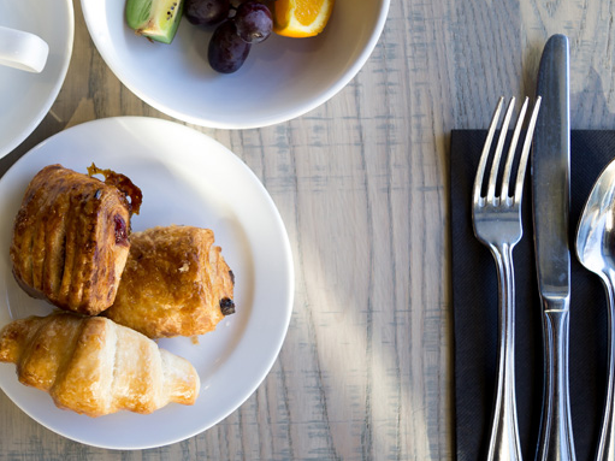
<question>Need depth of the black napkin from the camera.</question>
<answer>46.1 cm</answer>
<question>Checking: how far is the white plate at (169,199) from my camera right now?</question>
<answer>45.4 cm</answer>
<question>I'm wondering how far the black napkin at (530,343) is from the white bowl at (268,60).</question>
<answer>19.2 cm</answer>
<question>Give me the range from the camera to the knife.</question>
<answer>45.5 cm</answer>
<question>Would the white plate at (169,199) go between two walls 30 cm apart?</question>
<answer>Yes</answer>
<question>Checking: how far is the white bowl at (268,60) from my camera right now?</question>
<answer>42.5 cm</answer>
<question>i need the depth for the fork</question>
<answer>46.0 cm</answer>
